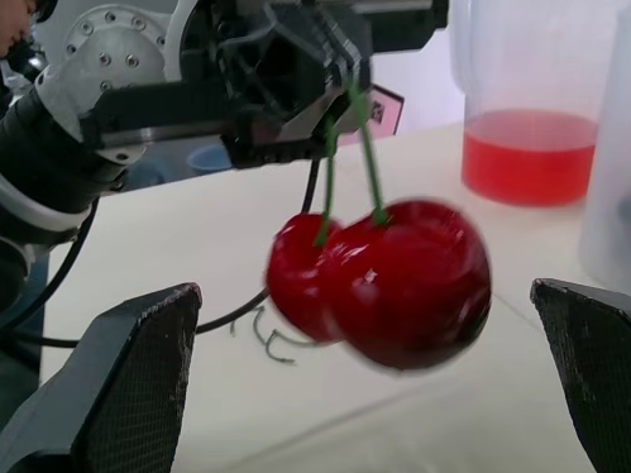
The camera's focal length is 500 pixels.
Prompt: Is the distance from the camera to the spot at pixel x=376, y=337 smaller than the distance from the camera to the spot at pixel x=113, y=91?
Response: Yes.

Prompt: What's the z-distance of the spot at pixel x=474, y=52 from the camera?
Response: 568 mm.

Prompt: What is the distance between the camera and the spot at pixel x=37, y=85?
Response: 233 mm.

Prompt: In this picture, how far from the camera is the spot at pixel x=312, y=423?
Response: 332 mm.

